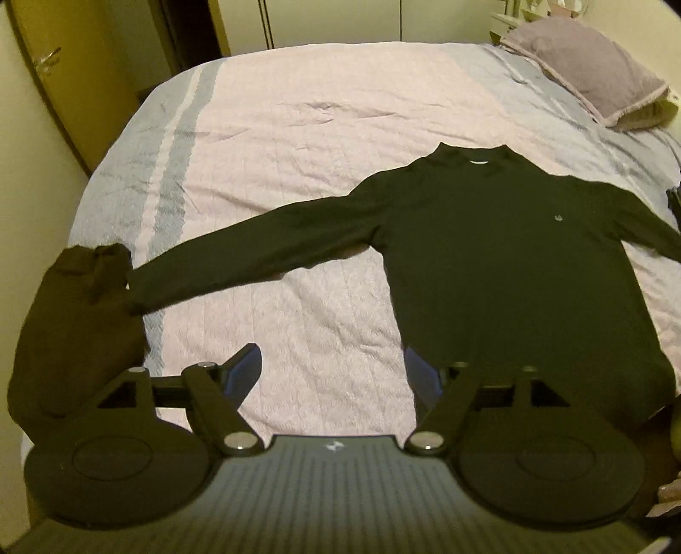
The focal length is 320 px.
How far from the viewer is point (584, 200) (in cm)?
51.4

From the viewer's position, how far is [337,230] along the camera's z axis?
0.496 meters

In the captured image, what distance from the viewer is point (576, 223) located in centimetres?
48.3

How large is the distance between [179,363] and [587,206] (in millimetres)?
794

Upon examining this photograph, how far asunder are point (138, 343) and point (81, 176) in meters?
1.796

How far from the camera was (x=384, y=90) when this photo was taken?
0.781 meters

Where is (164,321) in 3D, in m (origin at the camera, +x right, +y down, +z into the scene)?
(-0.255, 0.067, 0.421)

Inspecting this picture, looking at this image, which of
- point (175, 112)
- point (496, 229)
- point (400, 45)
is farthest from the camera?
point (400, 45)

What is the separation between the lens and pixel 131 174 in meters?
0.632

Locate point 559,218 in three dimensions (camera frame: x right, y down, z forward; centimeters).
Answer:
(42.6, -10.9, 49.2)

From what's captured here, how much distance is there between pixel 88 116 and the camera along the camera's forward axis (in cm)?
133.0

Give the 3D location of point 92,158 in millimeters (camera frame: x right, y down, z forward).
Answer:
(-1483, -713, 1414)

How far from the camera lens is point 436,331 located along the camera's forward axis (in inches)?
15.62

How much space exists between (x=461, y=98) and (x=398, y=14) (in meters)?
1.414

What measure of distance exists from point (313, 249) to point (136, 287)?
297mm

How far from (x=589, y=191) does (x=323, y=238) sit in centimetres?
60.3

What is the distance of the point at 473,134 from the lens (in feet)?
2.147

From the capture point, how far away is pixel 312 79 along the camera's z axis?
2.722ft

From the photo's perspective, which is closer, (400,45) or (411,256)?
(411,256)

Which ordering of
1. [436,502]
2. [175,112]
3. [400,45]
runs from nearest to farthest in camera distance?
[436,502]
[175,112]
[400,45]

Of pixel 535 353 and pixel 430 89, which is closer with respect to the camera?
pixel 535 353

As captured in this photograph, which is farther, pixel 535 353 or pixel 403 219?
pixel 403 219

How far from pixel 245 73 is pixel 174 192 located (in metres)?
0.583
